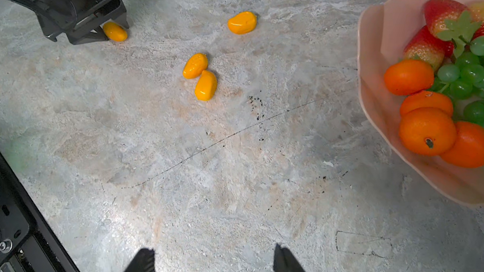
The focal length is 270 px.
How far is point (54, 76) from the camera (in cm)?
40.9
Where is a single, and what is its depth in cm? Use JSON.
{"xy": [242, 22], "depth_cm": 36.2}
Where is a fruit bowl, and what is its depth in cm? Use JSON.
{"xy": [376, 34], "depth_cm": 30.0}
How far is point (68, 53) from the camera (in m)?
0.417
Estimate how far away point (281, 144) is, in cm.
32.7
